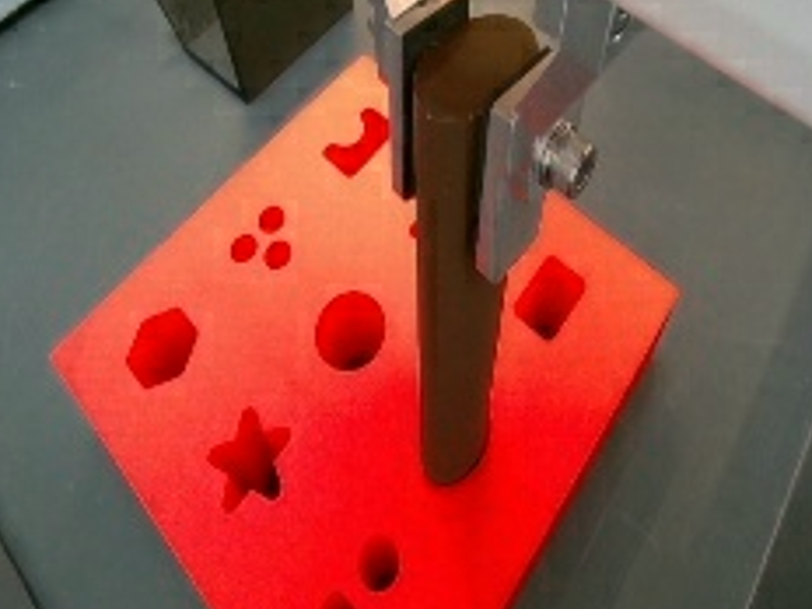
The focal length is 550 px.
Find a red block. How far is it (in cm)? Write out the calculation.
Location: (281, 467)
Endpoints: (151, 260), (538, 555)
Size in pixels = √((538 - 151)² + (555 - 260)²) = 487 px
Physical size ≈ 23.0 cm
Depth = focal length · physical size / size in pixels = 550 · 23.0 / 487 = 26.0 cm
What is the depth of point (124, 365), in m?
0.271
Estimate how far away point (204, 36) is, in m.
0.454
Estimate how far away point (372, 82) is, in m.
0.353
